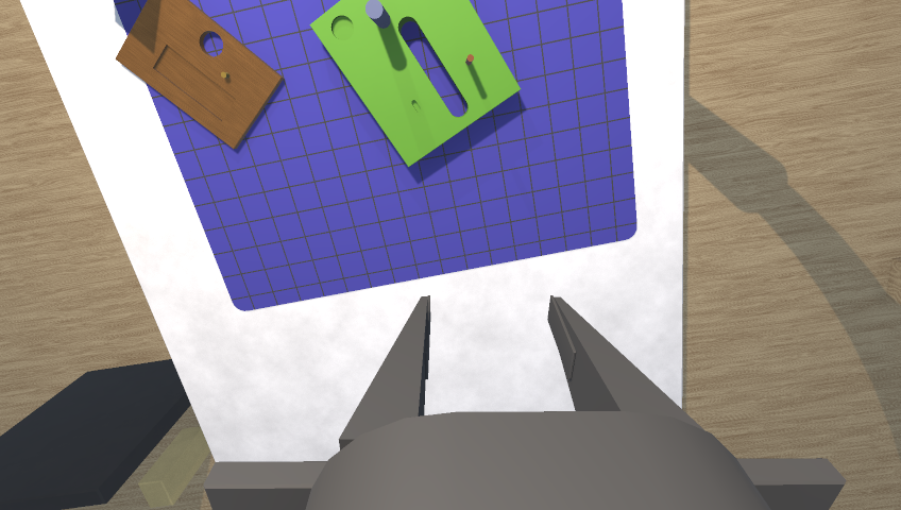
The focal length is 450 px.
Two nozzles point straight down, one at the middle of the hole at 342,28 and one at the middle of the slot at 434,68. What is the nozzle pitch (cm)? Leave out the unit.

10.5

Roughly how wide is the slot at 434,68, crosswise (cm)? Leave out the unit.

2.2

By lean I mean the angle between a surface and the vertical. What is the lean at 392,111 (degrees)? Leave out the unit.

90

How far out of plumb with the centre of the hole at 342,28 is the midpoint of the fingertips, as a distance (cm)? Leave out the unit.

19.3

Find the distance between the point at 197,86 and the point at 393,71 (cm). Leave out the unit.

23.4

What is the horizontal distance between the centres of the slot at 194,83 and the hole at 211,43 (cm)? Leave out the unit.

5.0

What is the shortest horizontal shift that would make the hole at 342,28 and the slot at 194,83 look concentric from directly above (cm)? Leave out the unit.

18.8

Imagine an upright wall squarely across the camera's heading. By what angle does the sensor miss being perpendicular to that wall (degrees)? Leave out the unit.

19

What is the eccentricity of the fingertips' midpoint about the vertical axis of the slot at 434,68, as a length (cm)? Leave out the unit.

10.9

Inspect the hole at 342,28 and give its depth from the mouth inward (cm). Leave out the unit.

0.5

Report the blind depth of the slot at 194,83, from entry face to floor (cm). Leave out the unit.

0.4

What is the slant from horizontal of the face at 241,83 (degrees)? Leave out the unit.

0

